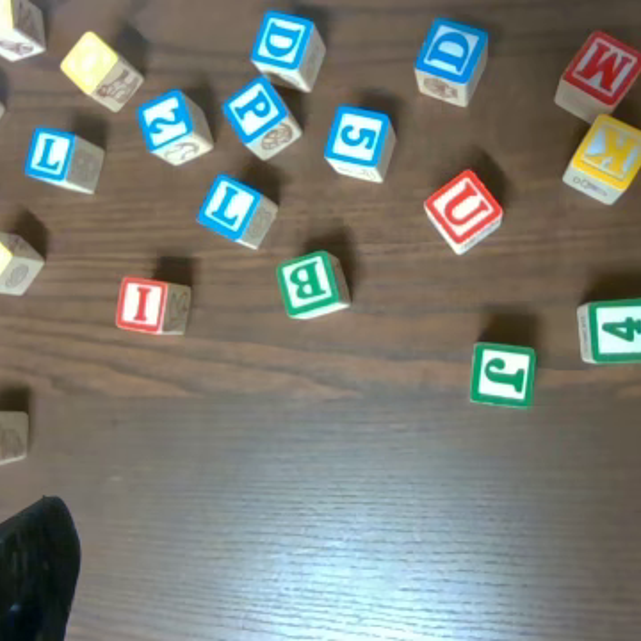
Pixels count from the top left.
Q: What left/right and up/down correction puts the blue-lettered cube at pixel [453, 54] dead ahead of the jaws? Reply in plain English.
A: Lining the jaws up with the blue-lettered cube at pixel [453, 54] requires a translation of 0.05 meters to the right and 0.07 meters up.
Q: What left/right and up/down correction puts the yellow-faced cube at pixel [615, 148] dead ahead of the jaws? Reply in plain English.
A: Lining the jaws up with the yellow-faced cube at pixel [615, 148] requires a translation of 0.13 meters to the right and 0.03 meters up.
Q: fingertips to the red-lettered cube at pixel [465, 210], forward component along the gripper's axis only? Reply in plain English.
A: The red-lettered cube at pixel [465, 210] lies ahead of the gripper tips, along the gripper axis, by 0.22 meters.
